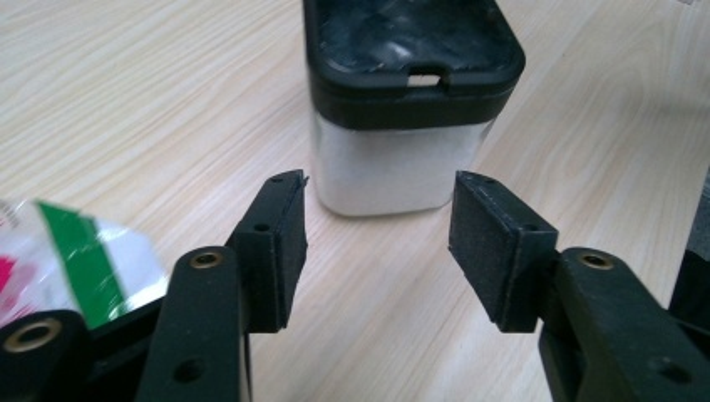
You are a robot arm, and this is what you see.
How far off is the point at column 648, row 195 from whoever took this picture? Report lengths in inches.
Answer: I'd estimate 8.0 inches.
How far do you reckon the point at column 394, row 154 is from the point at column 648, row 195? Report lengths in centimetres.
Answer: ~16.4 centimetres
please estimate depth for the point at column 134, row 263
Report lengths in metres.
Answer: About 0.104 metres.
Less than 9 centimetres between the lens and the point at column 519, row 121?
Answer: No
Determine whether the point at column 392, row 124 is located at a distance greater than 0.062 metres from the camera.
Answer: Yes
